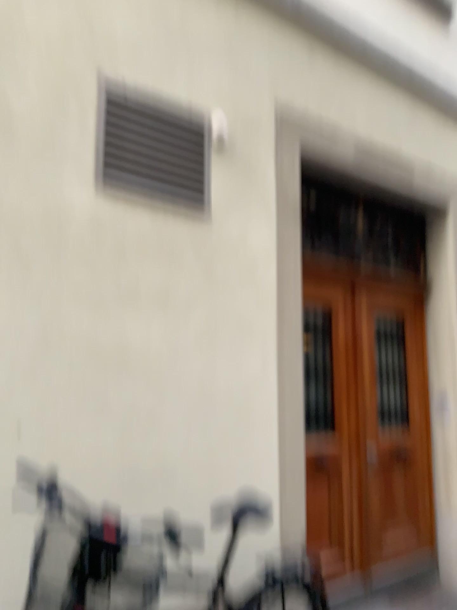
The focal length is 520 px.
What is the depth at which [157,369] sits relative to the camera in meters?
2.31

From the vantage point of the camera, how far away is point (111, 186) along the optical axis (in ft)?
7.42

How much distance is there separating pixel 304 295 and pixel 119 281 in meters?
1.53

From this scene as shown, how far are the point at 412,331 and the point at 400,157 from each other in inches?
52.1

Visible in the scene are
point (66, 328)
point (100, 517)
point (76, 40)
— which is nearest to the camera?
point (100, 517)

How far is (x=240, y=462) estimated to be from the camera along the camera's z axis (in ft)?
8.36

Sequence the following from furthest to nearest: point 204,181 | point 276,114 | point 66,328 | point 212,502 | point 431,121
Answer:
1. point 431,121
2. point 276,114
3. point 204,181
4. point 212,502
5. point 66,328

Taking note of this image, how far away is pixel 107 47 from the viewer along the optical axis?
230 centimetres

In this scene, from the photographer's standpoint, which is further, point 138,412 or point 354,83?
point 354,83

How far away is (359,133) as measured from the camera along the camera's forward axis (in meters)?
3.36

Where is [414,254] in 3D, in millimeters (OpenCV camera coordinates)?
(1572, -411, 4387)

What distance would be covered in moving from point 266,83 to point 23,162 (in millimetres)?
1503

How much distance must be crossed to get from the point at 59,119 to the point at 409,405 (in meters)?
3.15

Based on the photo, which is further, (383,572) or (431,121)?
(431,121)

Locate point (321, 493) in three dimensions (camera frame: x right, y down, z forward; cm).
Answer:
(59, 122, 331)

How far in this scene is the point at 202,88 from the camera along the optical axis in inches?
103

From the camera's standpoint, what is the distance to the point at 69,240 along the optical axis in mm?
2102

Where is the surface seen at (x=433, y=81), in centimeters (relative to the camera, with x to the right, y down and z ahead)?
(154, -168, 390)

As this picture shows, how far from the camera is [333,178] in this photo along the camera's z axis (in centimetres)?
350

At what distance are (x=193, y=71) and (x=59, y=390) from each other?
1682 millimetres

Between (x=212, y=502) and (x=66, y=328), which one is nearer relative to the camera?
(x=66, y=328)

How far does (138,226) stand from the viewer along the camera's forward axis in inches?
91.0

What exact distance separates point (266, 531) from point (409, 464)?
68.7 inches
